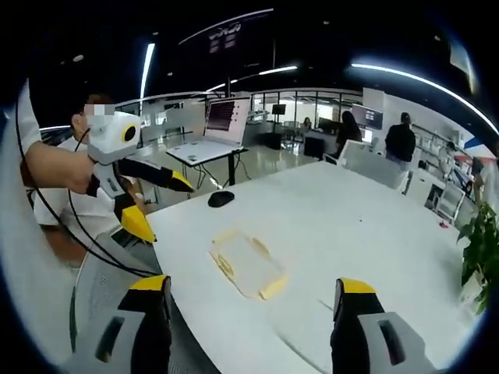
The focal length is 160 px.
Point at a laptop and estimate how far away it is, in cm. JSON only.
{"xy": [228, 113], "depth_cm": 70.6}
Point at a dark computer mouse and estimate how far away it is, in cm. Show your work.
Pixel: (219, 198)
Opposite edges: (208, 200), (234, 196)
Apparent span = sqrt((234 - 208)^2 + (200 - 196)^2) = 26 px
Actual span: about 9.3 cm
Distance from the camera = focal length * actual span / apparent span = 160 * 9.3 / 26 = 57.2 cm
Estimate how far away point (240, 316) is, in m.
0.238
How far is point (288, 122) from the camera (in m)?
5.068
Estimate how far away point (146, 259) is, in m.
0.480
